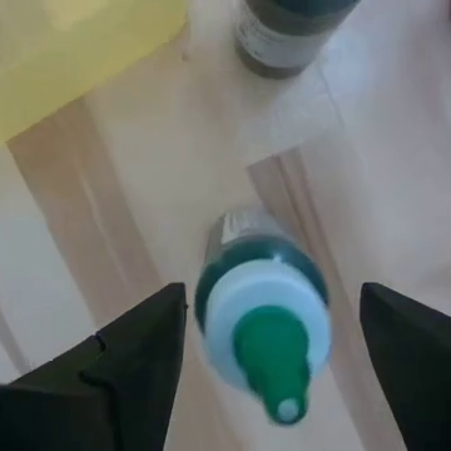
Input: what's the in-plane offset to the green bottle at <262, 295> from the tool tip's line
Answer in m. Reply in plain English.
Output: The gripper is lined up with the green bottle at <262, 295> once it moves 0.005 m to the left and 0.014 m up.
